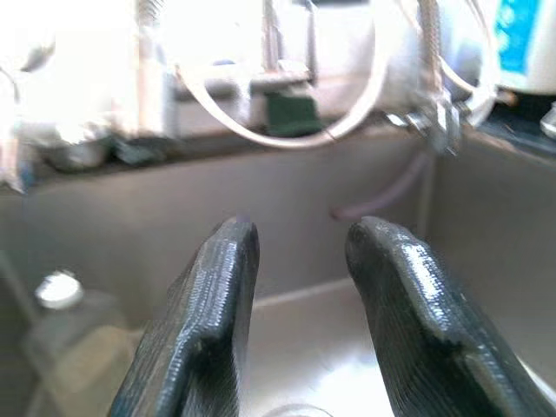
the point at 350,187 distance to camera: 17 in.
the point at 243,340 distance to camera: 3 in.
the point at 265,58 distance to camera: 15 in.
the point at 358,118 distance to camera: 16 in.
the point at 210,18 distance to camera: 15 in.
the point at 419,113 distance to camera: 12 in.
